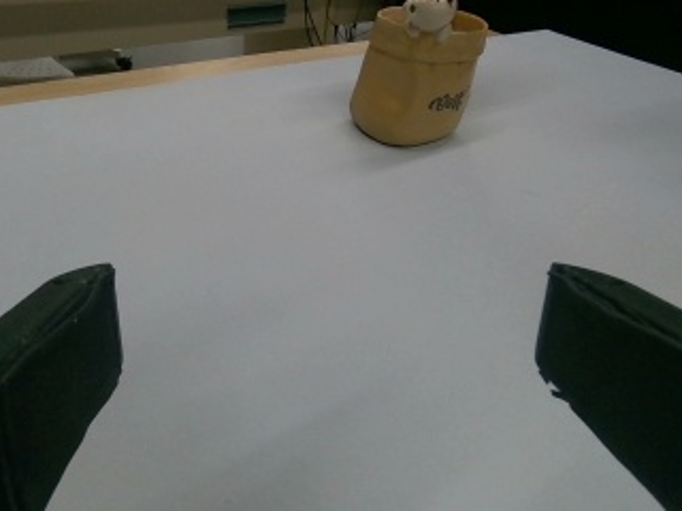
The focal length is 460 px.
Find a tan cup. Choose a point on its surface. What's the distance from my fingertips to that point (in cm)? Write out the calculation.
Where the fingertips would meet: at (319, 282), depth ~ 11.2 cm
Tan cup: at (410, 94), depth ~ 30.4 cm
Forward = object depth - fingertip depth = 30.4 - 11.2 = 19.2 cm
Right of the fingertips ~ 7.8 cm
Down from the fingertips ~ -11.2 cm
Total distance = sqrt(forward**2 + right**2 + down**2) = sqrt(19.2**2 + 7.8**2 + (-11.2)**2) = 23.6 cm
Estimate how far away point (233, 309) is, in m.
0.204
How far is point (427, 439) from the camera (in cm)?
16.2
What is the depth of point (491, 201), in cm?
28.3
